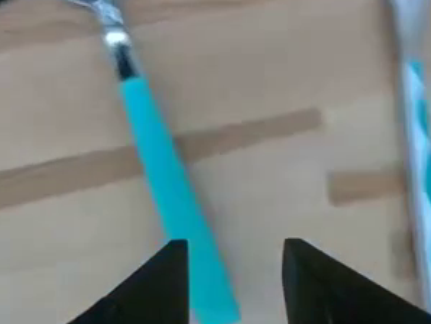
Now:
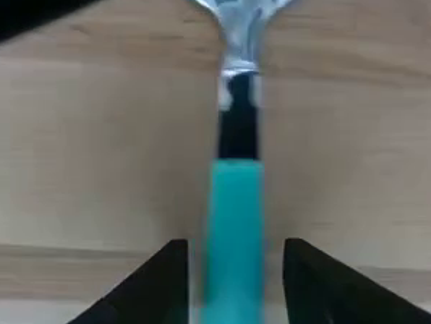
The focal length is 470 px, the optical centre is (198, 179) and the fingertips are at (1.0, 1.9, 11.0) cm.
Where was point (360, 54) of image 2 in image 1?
[167, 0]
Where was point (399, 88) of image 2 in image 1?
[196, 14]
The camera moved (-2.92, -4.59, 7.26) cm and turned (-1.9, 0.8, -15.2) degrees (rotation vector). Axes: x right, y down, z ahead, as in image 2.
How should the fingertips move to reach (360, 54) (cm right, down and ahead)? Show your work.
Same point in image 1: (167, 0)
Lens distortion: small
Without the rotation = (167, 0) rotated by (1.9, -0.8, 15.2) degrees = (211, -21)
Parallax in x = 211 - 360 = -149 px
Pixels from centre = 211 - 198 = 13 px
Depth = (focal length * move right - pixels from centre * move ahead) / parallax = (470 * (-2.92) - 13 * 7.26) / (-149) = (-1372.4 - 94.38) / (-149) = -1466.78 / (-149) = 9.8 cm
Right of the camera = (x - centre x) * depth / focal length = (360 - 198) * 9.8 / 470 = 3.4 cm
Down from the camera = (y - centre y) * depth / focal length = (54 - 179) * 9.8 / 470 = -2.6 cm
Offset = (right, down, depth) - fingertips = (3.4, -2.6, 9.8) - (1.0, 1.9, 11.0) = (2.4, -4.5, -1.2) cm
If I closed now, would that point be between the fingertips? no
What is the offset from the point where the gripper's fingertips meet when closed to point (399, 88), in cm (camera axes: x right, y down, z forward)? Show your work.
Same point in image 1: (196, 14)
Lens distortion: small
Without the rotation = (196, 14) rotated by (1.9, -0.8, 15.2) degrees = (235, 1)
Parallax in x = 235 - 399 = -164 px
Pixels from centre = 235 - 198 = 37 px
Depth = (focal length * move right - pixels from centre * move ahead) / parallax = (470 * (-2.92) - 37 * 7.26) / (-164) = (-1372.4 - 268.62) / (-164) = -1641.02 / (-164) = 10.0 cm
Right of the camera = (x - centre x) * depth / focal length = (399 - 198) * 10.0 / 470 = 4.3 cm
Down from the camera = (y - centre y) * depth / focal length = (88 - 179) * 10.0 / 470 = -1.9 cm
Offset = (right, down, depth) - fingertips = (4.3, -1.9, 10.0) - (1.0, 1.9, 11.0) = (3.3, -3.8, -1.0) cm
If I closed now, would that point be between the fingertips? no
